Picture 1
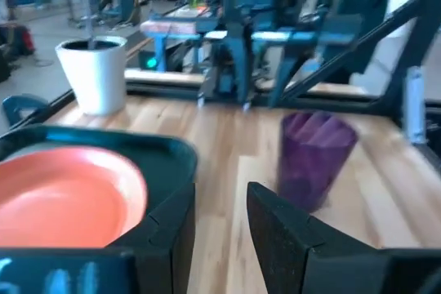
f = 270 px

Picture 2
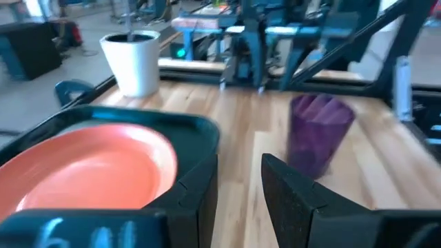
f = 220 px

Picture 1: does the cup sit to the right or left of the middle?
right
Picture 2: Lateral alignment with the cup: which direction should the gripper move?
right
